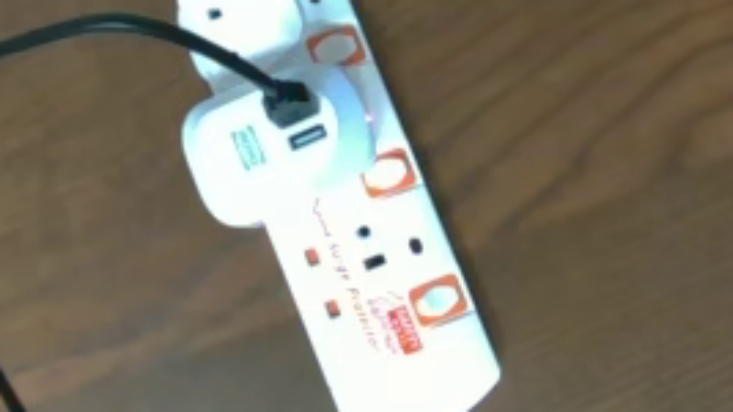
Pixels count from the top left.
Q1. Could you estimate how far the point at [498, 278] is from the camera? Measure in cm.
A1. 37.5

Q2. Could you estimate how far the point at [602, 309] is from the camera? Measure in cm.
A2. 37.3

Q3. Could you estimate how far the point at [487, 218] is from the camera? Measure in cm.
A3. 37.7

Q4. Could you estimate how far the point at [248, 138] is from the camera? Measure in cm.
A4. 32.5

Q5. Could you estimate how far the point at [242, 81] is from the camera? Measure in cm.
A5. 35.1

